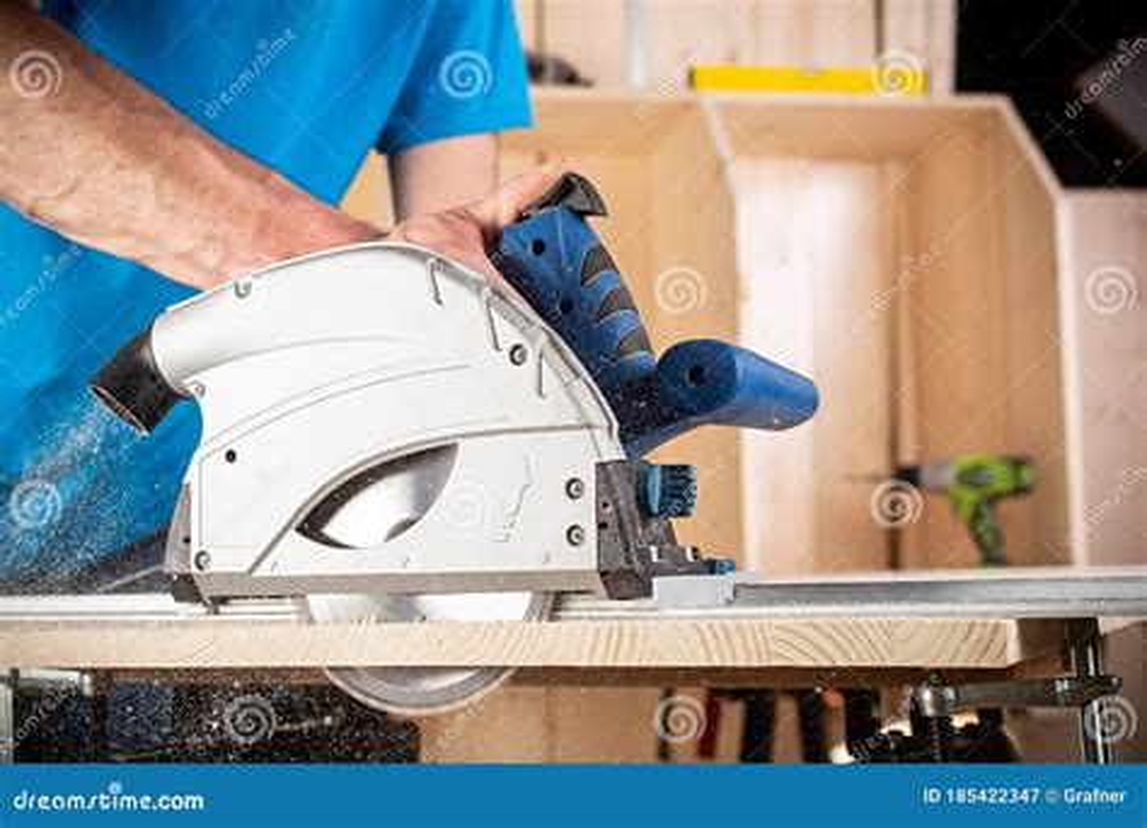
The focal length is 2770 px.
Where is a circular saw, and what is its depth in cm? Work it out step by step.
Position in the image: (434, 437)
Edge pixels: (129, 422), (811, 407)
Size in the image = sqrt((811 - 129)**2 + (422 - 407)**2) = 682 px
True size ~ 37.0 cm
Distance = focal length * true size / size in the image = 2770 * 37.0 / 682 = 150.3 cm
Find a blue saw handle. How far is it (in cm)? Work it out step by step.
Position in the image: (623, 337)
Edge pixels: (506, 228), (780, 429)
Size in the image = sqrt((780 - 506)**2 + (429 - 228)**2) = 340 px
True size ~ 19.6 cm
Distance = focal length * true size / size in the image = 2770 * 19.6 / 340 = 159.7 cm
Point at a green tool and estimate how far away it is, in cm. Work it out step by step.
Position in the image: (976, 492)
Edge pixels: (901, 466), (1003, 531)
Size in the image = sqrt((1003 - 901)**2 + (531 - 466)**2) = 121 px
True size ~ 12.0 cm
Distance = focal length * true size / size in the image = 2770 * 12.0 / 121 = 274.7 cm
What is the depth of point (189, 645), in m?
1.474
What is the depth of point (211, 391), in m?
1.530
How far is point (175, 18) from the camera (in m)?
2.042
